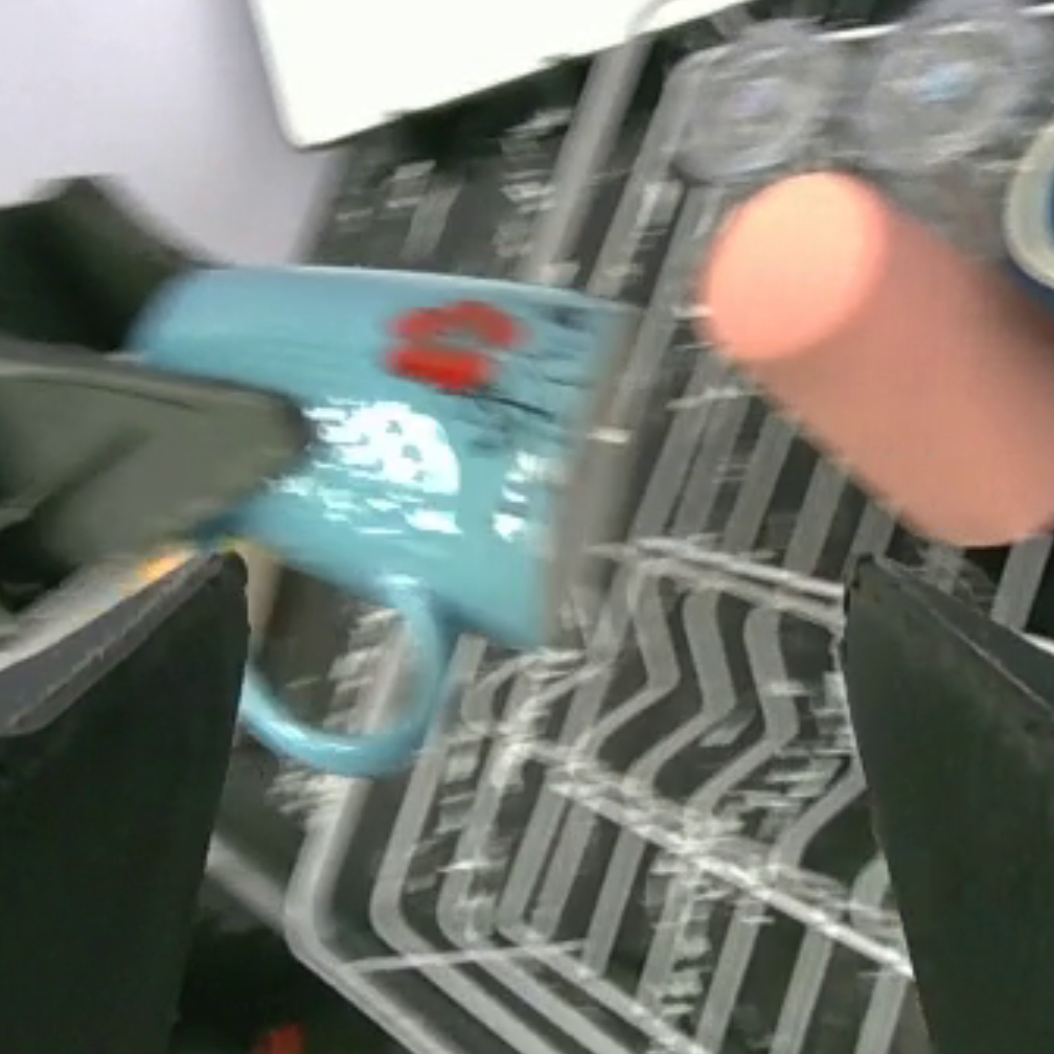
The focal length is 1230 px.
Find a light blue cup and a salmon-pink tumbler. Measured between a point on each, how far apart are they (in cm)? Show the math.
Light blue cup: at (450, 494), depth ~ 24.3 cm
Salmon-pink tumbler: at (980, 415), depth ~ 36.1 cm
Gap in the image plane ~ 14.7 cm
Depth gap = 36.1 - 24.3 = 11.8 cm
Distance = sqrt(gap in the image plane**2 + depth gap**2) = sqrt(14.7**2 + 11.8**2) = 18.9 cm
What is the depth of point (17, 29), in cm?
78.2
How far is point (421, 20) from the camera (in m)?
0.754
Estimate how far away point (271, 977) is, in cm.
61.0
